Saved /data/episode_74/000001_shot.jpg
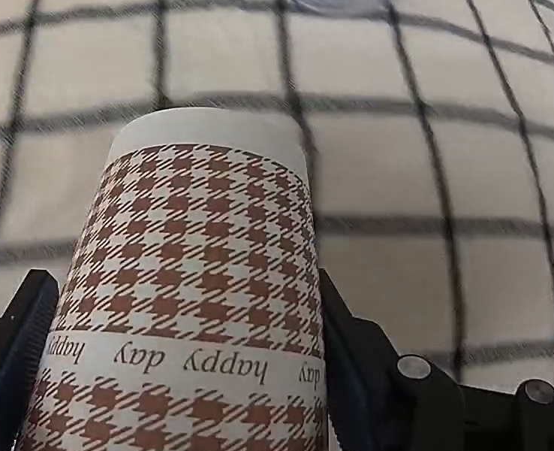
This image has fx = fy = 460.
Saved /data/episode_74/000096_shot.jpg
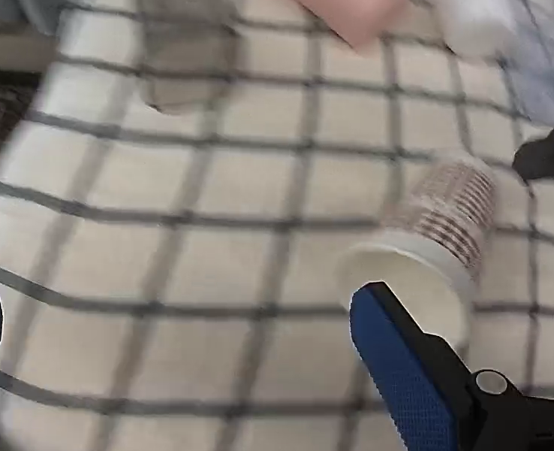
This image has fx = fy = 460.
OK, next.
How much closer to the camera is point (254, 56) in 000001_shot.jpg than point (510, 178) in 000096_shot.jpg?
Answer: 122 mm
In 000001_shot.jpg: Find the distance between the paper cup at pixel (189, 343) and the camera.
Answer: 73 mm
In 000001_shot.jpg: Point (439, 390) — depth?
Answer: 78 mm
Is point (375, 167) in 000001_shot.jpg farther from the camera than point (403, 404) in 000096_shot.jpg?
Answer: yes
